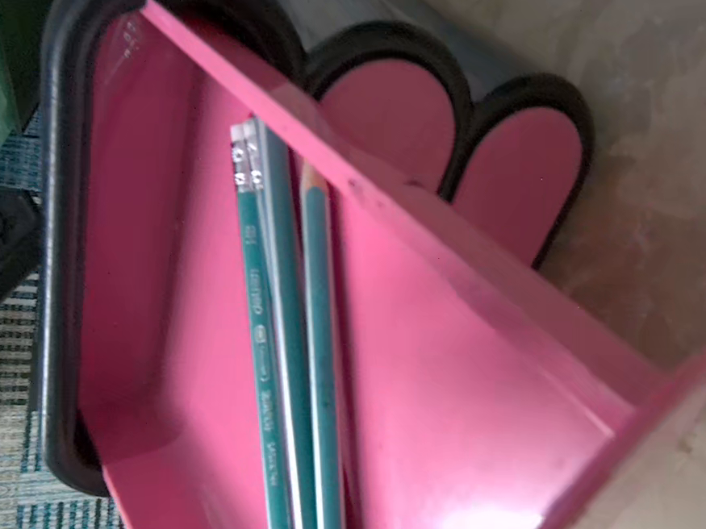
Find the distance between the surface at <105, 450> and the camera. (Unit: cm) 23 cm
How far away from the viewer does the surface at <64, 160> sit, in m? 0.17 m
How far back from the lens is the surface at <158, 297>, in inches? 9 in
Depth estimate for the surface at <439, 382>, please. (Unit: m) 0.12 m
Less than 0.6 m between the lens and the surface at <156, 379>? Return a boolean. true
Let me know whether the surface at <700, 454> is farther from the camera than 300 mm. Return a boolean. false
